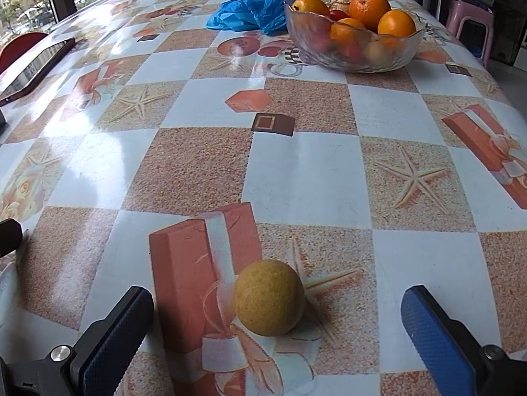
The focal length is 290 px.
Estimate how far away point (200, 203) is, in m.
0.143
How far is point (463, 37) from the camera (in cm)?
119.0
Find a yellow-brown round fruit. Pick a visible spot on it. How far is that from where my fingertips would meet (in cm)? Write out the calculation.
Where the fingertips would meet: at (278, 288), depth ~ 12.9 cm
Yellow-brown round fruit: at (267, 297), depth ~ 9.3 cm
Ahead = object depth - fingertip depth = 9.3 - 12.9 = -3.6 cm
Right of the fingertips ~ -0.4 cm
Down from the fingertips ~ -0.7 cm
Total distance = sqrt(ahead**2 + right**2 + down**2) = sqrt((-3.6)**2 + (-0.4)**2 + (-0.7)**2) = 3.7 cm
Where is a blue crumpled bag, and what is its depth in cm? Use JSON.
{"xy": [252, 9], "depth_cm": 26.1}
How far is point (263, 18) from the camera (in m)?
0.266
